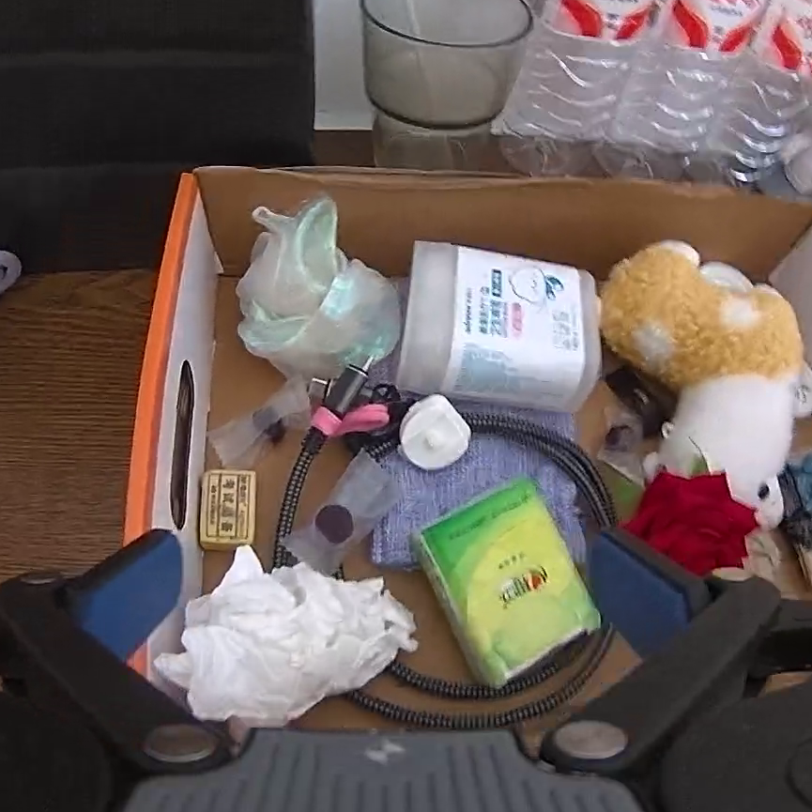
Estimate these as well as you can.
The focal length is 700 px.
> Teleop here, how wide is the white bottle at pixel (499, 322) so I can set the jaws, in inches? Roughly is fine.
3 in
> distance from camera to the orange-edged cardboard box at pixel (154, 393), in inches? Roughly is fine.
9 in
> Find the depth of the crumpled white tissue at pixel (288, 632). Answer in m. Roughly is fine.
0.21 m
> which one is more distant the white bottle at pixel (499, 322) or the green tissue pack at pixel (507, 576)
the white bottle
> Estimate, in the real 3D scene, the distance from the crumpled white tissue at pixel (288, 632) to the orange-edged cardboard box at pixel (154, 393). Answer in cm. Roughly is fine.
9 cm
